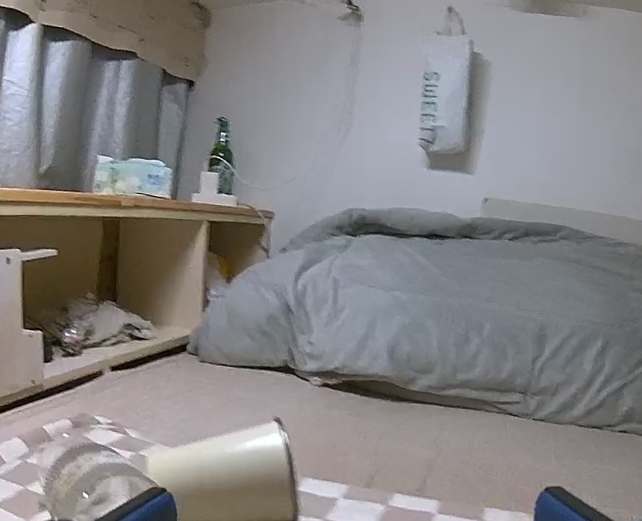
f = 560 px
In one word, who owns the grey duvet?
Can't tell; the photo doesn't show who owns it.

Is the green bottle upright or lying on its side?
Upright

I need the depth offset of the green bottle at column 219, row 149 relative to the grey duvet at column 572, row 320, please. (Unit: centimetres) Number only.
55.3

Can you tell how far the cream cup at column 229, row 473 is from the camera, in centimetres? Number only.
36.1

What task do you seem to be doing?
Probably handling the cups

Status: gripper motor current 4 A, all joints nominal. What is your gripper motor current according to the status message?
4 A

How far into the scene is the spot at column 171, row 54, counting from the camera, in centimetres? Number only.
146.2

